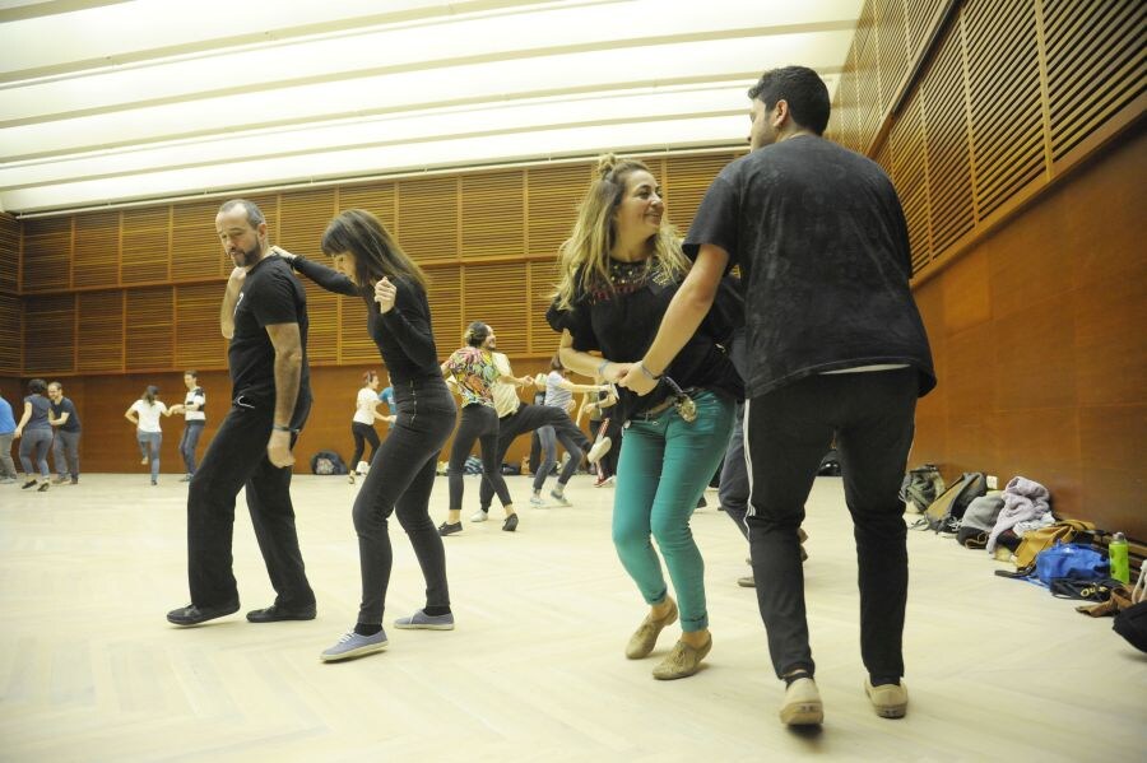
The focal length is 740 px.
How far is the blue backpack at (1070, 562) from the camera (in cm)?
339.3
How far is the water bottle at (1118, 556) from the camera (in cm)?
322.3
